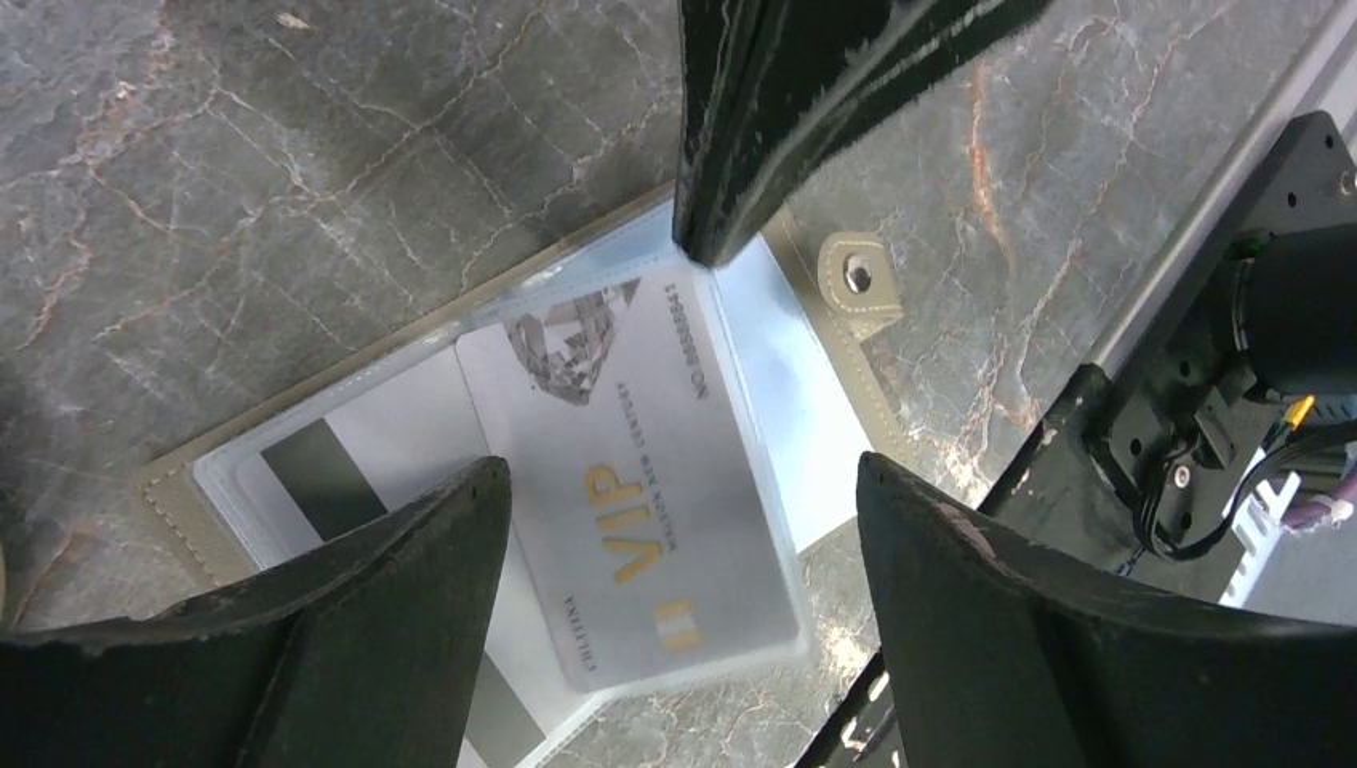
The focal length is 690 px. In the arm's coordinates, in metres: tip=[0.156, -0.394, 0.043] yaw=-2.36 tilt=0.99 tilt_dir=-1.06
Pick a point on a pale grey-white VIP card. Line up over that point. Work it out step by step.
Pale grey-white VIP card: at (632, 464)
Going straight down, the gripper lands at: (680, 472)
Offset right in the image: about -0.009 m
Offset up in the image: about 0.002 m
Image right, in the arm's axes = (cos(yaw), sin(yaw)) = (cos(-2.36), sin(-2.36)) = (-0.710, -0.704)
Image up, in the arm's axes = (-sin(yaw), cos(yaw)) = (0.704, -0.710)
Move = offset right * image right + offset up * image up = -0.009 * (-0.710, -0.704) + 0.002 * (0.704, -0.710) = (0.008, 0.005) m
Goal = tip + move = (0.156, -0.394) + (0.008, 0.005) = (0.164, -0.389) m
Length of the move = sqrt(0.008^2 + 0.005^2) = 0.009 m
Lined up before moving (within 0.02 m)? 0.009 < 0.02, so yes
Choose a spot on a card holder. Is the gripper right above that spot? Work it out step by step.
Card holder: at (832, 408)
Going straight down, the gripper lands at: (680, 472)
Offset right in the image: about 0.059 m
Offset up in the image: about 0.014 m
Image right, in the arm's axes = (cos(yaw), sin(yaw)) = (cos(-2.36), sin(-2.36)) = (-0.710, -0.704)
Image up, in the arm's axes = (-sin(yaw), cos(yaw)) = (0.704, -0.710)
Move = offset right * image right + offset up * image up = 0.059 * (-0.710, -0.704) + 0.014 * (0.704, -0.710) = (-0.032, -0.051) m
Goal = tip + move = (0.156, -0.394) + (-0.032, -0.051) = (0.124, -0.445) m
Length of the move = sqrt((-0.032)^2 + (-0.051)^2) = 0.060 m
Lined up (within 0.02 m)? 0.060 >= 0.02, so no
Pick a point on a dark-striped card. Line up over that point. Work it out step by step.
Dark-striped card: at (320, 468)
Going straight down, the gripper lands at: (680, 472)
Offset right in the image: about -0.071 m
Offset up in the image: about 0.003 m
Image right, in the arm's axes = (cos(yaw), sin(yaw)) = (cos(-2.36), sin(-2.36)) = (-0.710, -0.704)
Image up, in the arm's axes = (-sin(yaw), cos(yaw)) = (0.704, -0.710)
Move = offset right * image right + offset up * image up = -0.071 * (-0.710, -0.704) + 0.003 * (0.704, -0.710) = (0.053, 0.048) m
Goal = tip + move = (0.156, -0.394) + (0.053, 0.048) = (0.209, -0.346) m
Length of the move = sqrt(0.053^2 + 0.048^2) = 0.072 m
Lined up before moving (within 0.02 m)? 0.072 >= 0.02, so no
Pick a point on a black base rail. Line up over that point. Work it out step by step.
Black base rail: at (1216, 400)
Going straight down, the gripper lands at: (680, 472)
Offset right in the image: about 0.225 m
Offset up in the image: about 0.018 m
Image right, in the arm's axes = (cos(yaw), sin(yaw)) = (cos(-2.36), sin(-2.36)) = (-0.710, -0.704)
Image up, in the arm's axes = (-sin(yaw), cos(yaw)) = (0.704, -0.710)
Move = offset right * image right + offset up * image up = 0.225 * (-0.710, -0.704) + 0.018 * (0.704, -0.710) = (-0.147, -0.171) m
Goal = tip + move = (0.156, -0.394) + (-0.147, -0.171) = (0.009, -0.565) m
Length of the move = sqrt((-0.147)^2 + (-0.171)^2) = 0.225 m
Lined up before moving (within 0.02 m)? 0.225 >= 0.02, so no
